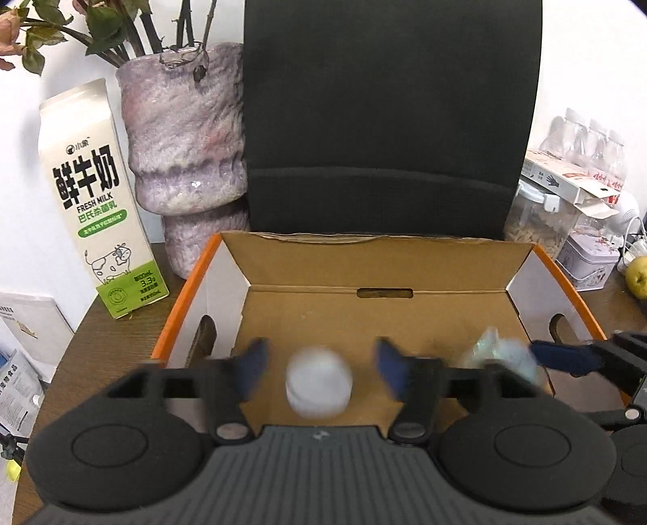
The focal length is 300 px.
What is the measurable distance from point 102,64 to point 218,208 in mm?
282

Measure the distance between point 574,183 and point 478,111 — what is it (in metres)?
0.131

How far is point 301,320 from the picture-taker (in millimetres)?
277

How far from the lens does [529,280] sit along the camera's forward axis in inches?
10.47

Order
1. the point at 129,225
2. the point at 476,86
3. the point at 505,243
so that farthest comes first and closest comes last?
the point at 505,243 → the point at 129,225 → the point at 476,86

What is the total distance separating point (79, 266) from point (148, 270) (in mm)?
333

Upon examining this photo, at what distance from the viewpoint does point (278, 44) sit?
0.181 meters

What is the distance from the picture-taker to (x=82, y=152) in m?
0.174

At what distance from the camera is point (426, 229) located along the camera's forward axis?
273 millimetres

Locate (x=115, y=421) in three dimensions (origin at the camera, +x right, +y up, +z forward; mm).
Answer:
(-49, -36, 52)

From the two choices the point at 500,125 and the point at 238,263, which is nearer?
the point at 500,125

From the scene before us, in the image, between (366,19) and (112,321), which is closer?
(366,19)

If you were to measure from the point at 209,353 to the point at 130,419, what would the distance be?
0.164m

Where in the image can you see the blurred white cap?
[319, 382]

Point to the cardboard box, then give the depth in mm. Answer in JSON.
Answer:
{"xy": [380, 263], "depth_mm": 284}

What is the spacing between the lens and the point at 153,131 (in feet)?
0.653

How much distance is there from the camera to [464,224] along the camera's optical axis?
0.879 feet

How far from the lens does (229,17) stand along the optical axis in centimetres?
23.4

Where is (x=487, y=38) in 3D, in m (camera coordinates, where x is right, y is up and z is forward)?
(0.133, 0.187, 0.161)
